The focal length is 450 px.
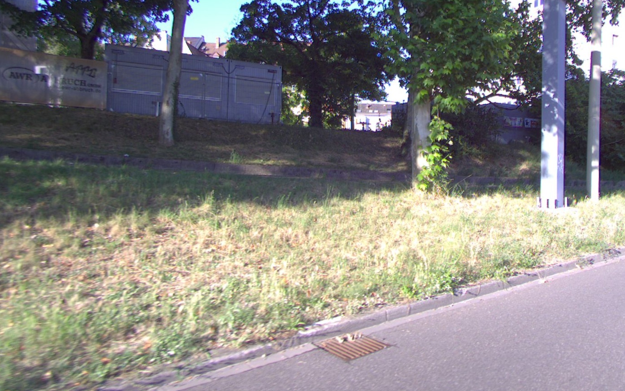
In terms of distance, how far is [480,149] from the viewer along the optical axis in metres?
22.6

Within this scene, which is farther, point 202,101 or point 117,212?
point 202,101

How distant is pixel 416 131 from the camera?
34.9 feet

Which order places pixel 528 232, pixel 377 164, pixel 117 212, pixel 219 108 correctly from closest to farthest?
pixel 528 232
pixel 117 212
pixel 377 164
pixel 219 108

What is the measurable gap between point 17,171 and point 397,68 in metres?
7.52

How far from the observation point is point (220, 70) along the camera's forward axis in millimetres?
20119

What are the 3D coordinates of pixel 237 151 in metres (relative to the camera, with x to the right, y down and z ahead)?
(-2.43, -1.39, 14.90)

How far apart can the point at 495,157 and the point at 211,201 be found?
1892 centimetres

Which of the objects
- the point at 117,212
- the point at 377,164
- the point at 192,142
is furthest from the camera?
the point at 377,164

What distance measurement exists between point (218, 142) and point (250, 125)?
2419 millimetres

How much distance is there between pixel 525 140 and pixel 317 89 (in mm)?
14146

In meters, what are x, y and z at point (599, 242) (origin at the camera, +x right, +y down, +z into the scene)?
(4.78, 0.76, 7.15)

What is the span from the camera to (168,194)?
340 inches

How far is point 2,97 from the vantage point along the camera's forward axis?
16303 millimetres

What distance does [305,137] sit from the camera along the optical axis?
764 inches

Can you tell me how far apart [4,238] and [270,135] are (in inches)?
513

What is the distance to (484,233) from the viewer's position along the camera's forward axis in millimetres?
7536

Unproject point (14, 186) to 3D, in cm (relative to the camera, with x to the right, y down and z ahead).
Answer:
(-478, -16, 772)

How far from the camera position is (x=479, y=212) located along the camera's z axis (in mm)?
9196

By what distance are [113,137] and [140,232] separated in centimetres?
971

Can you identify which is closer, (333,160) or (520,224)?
(520,224)

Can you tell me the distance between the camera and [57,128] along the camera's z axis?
49.6 ft

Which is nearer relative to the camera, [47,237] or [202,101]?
[47,237]
